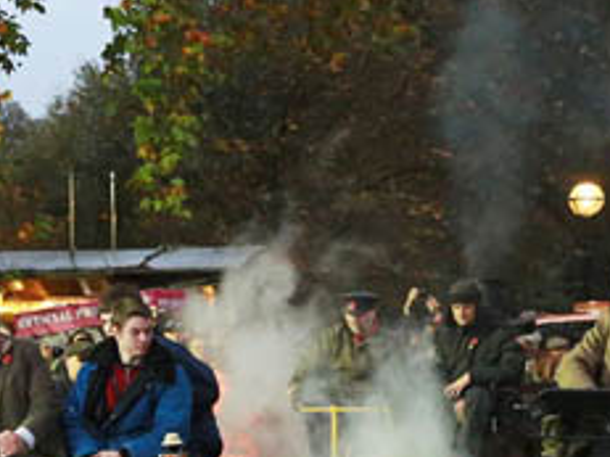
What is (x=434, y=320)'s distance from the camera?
18.6 meters

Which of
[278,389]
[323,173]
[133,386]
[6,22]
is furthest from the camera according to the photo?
[323,173]

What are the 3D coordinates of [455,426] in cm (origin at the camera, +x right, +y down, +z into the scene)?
(95, 125, 1644)

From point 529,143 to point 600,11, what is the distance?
2811 millimetres

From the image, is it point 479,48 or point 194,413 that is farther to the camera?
point 479,48

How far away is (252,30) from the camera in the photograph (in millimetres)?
20707

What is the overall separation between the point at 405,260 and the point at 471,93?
2.96 meters

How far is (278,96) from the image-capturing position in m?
40.9

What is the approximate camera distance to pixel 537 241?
42830 millimetres

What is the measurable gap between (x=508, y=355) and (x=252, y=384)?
2.54 metres

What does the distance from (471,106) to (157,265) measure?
5.70 meters

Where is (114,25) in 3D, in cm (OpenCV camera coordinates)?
(-135, -145, 1869)

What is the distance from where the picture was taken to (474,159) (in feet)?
134

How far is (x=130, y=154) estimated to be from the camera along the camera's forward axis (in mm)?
48467

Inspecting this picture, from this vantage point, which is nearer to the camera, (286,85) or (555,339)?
(555,339)

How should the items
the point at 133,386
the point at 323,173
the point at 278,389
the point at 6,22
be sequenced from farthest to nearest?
the point at 323,173 > the point at 6,22 > the point at 278,389 > the point at 133,386

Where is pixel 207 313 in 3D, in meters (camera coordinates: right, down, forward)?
(-0.77, 0.67, 20.52)

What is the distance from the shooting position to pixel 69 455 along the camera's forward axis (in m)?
11.2

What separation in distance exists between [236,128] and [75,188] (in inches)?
341

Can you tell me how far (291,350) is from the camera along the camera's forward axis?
720 inches

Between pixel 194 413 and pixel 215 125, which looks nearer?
pixel 194 413

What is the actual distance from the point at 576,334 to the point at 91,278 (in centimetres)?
1767

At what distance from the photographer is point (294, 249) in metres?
38.2
